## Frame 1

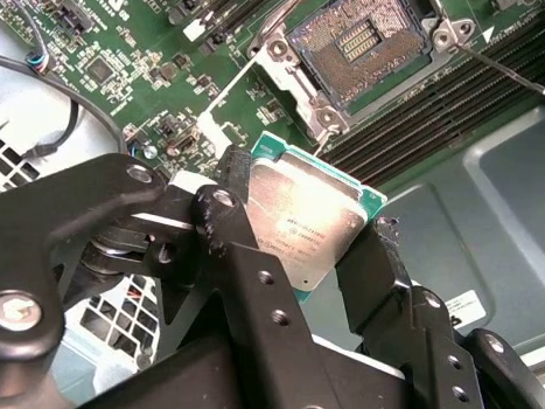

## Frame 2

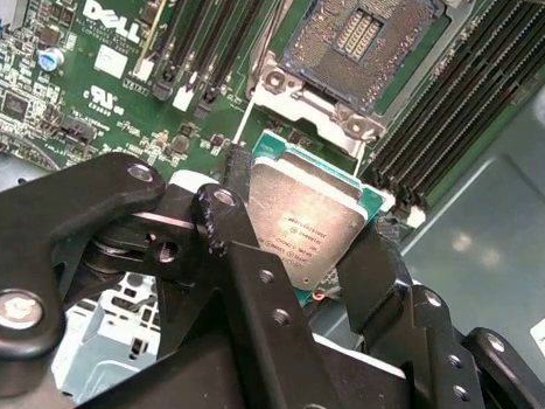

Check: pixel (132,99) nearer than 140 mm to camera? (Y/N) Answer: N
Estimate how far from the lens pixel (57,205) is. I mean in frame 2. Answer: 86 mm
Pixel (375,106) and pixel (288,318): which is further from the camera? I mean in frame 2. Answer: Pixel (375,106)
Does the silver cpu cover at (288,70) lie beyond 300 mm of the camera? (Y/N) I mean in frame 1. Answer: N
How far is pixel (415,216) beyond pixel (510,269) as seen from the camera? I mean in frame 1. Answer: 66 mm
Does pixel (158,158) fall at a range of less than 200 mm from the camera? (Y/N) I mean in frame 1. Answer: N
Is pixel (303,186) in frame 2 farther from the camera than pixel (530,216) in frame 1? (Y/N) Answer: N
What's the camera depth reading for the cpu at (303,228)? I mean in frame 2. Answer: 148 mm
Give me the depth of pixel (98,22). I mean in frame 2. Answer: 214 mm
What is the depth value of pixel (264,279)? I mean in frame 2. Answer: 89 mm
